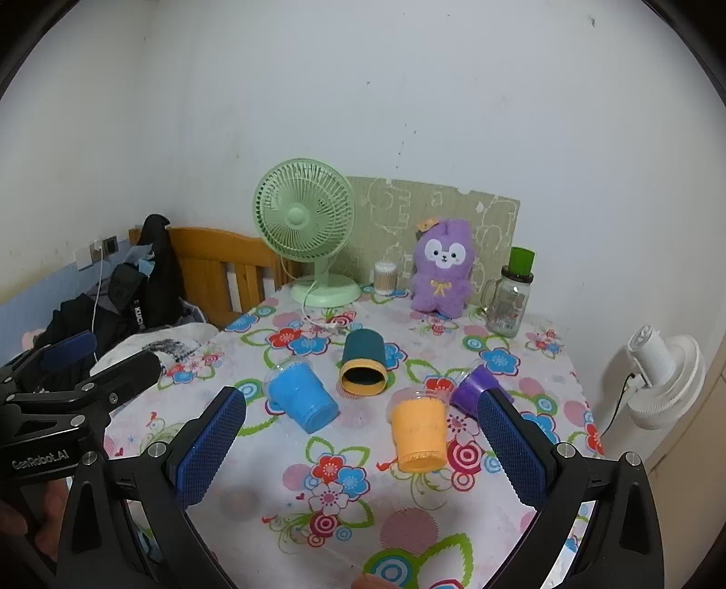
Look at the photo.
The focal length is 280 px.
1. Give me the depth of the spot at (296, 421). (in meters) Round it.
about 0.32 m
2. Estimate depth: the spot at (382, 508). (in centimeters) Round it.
about 24 cm
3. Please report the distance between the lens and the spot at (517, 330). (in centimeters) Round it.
about 53 cm
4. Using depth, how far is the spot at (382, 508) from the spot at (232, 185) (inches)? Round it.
about 36 in
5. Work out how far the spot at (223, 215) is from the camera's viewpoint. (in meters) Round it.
about 0.81 m
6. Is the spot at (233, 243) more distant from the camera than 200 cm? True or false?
false
